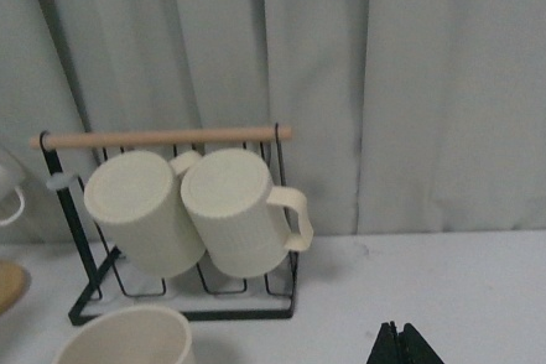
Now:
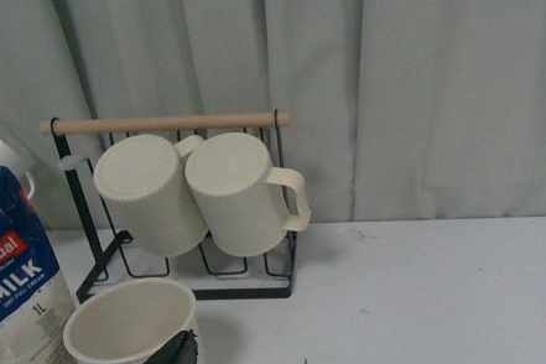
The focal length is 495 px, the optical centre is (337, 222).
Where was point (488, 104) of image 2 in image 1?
[499, 115]
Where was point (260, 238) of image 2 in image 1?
[260, 259]
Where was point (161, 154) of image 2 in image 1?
[155, 172]
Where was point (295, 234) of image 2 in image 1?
[297, 253]
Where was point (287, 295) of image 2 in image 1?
[289, 316]
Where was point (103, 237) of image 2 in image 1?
[96, 252]
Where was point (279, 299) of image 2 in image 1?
[280, 320]
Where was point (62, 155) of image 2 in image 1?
[52, 172]
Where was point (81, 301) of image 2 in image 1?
[73, 324]
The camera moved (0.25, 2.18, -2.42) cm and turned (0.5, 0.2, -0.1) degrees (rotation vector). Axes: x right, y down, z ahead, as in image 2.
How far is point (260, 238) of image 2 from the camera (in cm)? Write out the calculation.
Same point in image 1: (260, 259)
Lens distortion: small
With the camera's turn undone = (260, 259) rotated by (-0.5, -0.2, 0.1) degrees = (258, 263)
Disparity in y = 263 - 238 = 25 px
Pixels from centre = 263 - 222 = 41 px
Depth = (focal length * move down - pixels from centre * move ahead) / disparity = (495 * 2.18 - 41 * (-2.42)) / 25 = (1079.1 - (-99.22)) / 25 = 1178.32 / 25 = 47.1 cm
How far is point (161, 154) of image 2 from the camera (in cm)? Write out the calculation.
Same point in image 1: (155, 172)
Lens distortion: small
With the camera's turn undone = (155, 172) rotated by (-0.5, -0.2, 0.1) degrees = (153, 176)
Disparity in y = 176 - 154 = 22 px
Pixels from centre = 176 - 222 = -46 px
Depth = (focal length * move down - pixels from centre * move ahead) / disparity = (495 * 2.18 - (-46) * (-2.42)) / 22 = (1079.1 - 111.32) / 22 = 967.78 / 22 = 44.0 cm
